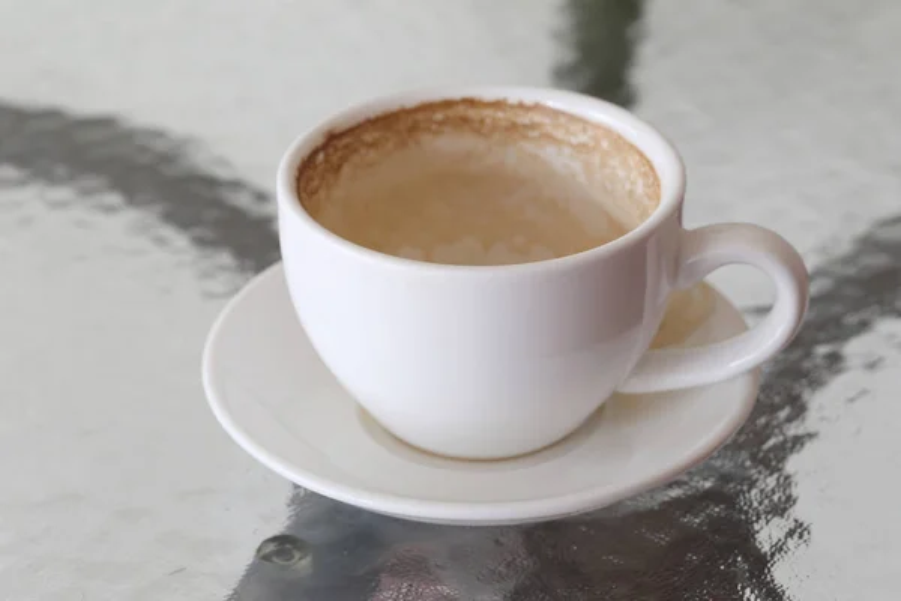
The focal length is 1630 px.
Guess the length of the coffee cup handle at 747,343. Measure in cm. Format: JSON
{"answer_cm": 4.6}
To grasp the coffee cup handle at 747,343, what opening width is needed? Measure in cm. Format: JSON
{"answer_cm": 3.1}
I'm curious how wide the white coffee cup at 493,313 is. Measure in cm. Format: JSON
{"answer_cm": 8.5}
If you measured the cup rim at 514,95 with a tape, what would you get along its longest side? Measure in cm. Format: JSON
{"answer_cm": 10.4}
